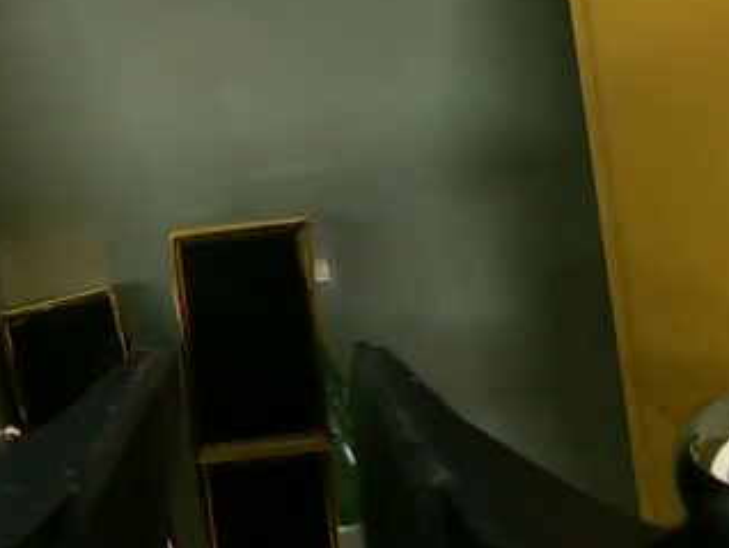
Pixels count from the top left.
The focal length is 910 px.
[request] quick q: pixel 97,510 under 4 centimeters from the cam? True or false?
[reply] false
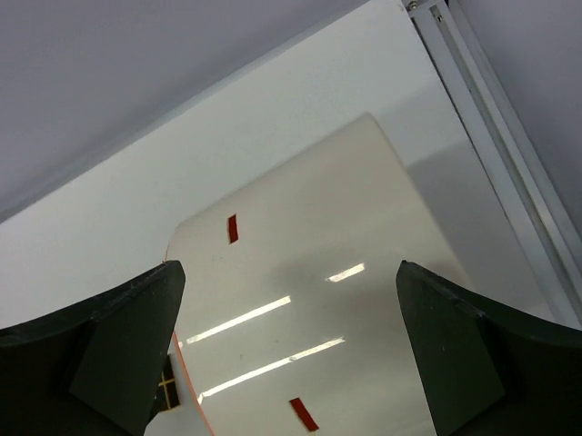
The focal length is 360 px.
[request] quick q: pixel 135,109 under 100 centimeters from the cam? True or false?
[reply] true
